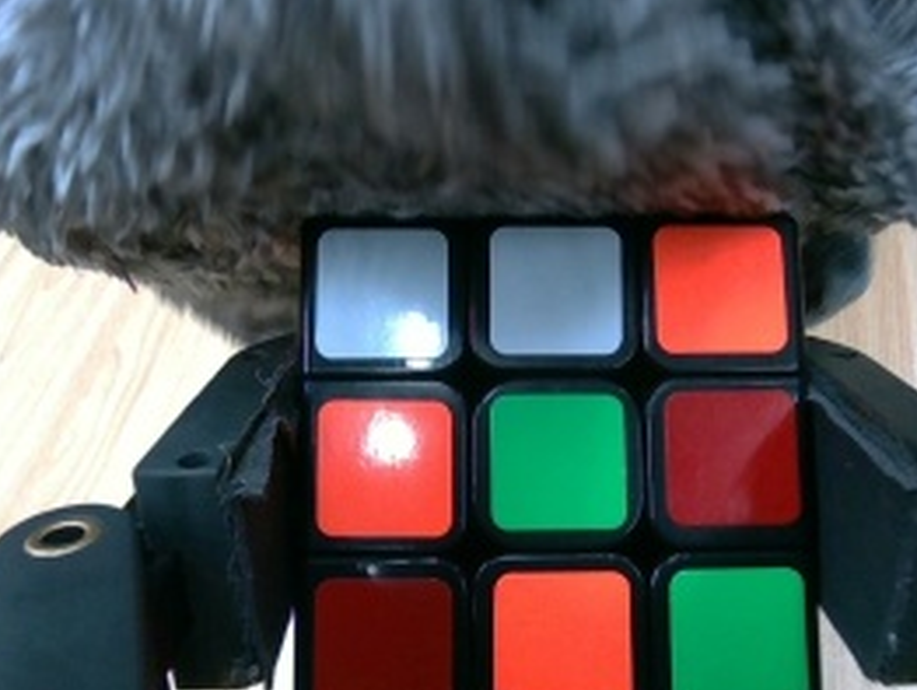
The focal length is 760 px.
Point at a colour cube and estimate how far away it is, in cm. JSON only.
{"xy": [558, 537], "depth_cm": 8.6}
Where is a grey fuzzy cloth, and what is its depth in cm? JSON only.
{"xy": [166, 117], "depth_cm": 8.2}
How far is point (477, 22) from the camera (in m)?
0.078
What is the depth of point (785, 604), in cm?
8.4
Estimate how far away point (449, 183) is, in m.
0.092
